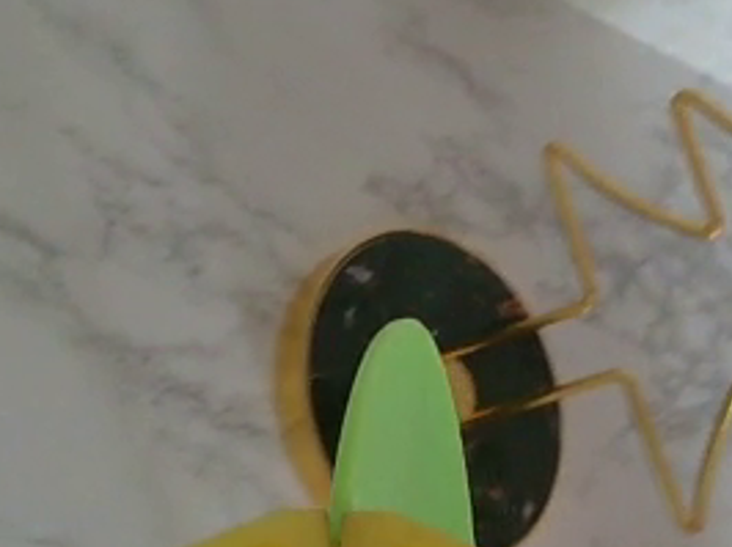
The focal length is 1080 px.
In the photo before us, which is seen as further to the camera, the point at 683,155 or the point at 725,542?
the point at 683,155

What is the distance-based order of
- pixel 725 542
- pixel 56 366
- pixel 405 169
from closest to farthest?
pixel 56 366, pixel 405 169, pixel 725 542

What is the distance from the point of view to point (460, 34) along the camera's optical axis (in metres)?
0.60

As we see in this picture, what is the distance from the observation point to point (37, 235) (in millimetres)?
410

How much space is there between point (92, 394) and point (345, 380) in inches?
4.21

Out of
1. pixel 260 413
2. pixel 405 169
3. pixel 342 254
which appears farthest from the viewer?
pixel 405 169

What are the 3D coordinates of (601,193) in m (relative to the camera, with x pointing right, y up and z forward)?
(0.138, 0.047, 0.640)

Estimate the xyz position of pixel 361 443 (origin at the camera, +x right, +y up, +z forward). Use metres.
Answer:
(0.000, -0.016, 0.105)

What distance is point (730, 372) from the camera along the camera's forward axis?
0.67m

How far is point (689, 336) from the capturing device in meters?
0.65

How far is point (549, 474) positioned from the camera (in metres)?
0.51

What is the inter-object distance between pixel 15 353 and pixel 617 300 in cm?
35.6

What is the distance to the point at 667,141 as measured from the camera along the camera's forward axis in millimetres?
700

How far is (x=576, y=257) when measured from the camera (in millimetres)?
591

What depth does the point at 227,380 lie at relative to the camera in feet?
1.46

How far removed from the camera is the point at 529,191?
60.0 cm

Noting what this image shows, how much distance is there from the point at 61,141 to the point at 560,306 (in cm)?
28.7

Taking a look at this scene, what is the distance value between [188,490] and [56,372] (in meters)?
0.07

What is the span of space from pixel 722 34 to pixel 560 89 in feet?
0.48

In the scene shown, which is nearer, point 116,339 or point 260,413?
point 116,339

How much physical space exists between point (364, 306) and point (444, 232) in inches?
3.60

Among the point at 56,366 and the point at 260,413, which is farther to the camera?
the point at 260,413

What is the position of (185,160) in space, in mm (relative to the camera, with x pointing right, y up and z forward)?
(-78, 49, 462)
